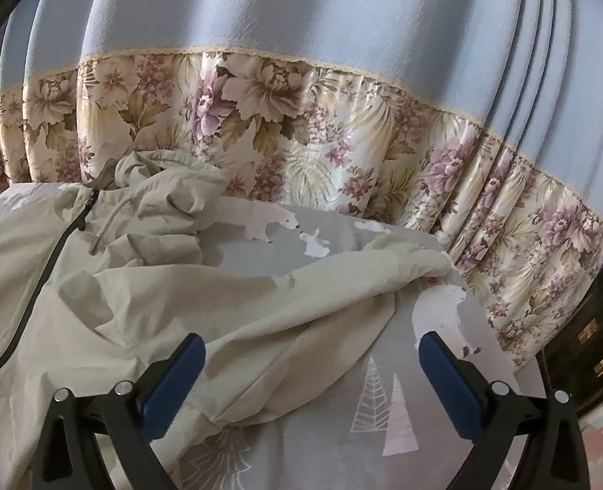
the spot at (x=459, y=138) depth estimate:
36.2 centimetres
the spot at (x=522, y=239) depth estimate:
48.2 centimetres
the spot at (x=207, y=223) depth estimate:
33.8 centimetres
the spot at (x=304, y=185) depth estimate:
48.4 centimetres
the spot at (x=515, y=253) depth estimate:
49.6 centimetres
